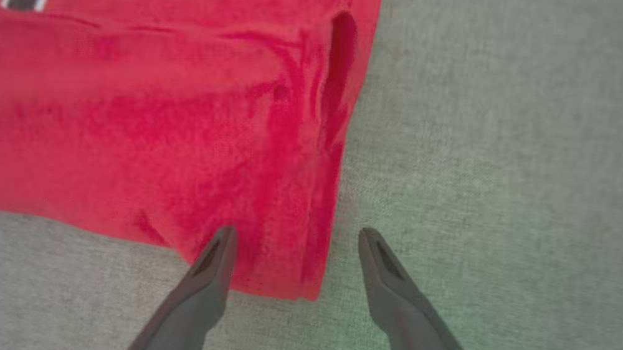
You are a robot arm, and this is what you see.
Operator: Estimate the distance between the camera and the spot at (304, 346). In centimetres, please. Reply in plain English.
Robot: Roughly 11.1 cm.
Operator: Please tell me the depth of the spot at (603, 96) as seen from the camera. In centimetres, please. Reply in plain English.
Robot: I'd say 13.6 cm.
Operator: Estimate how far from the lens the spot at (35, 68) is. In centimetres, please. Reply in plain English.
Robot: It's 11.4 cm away.
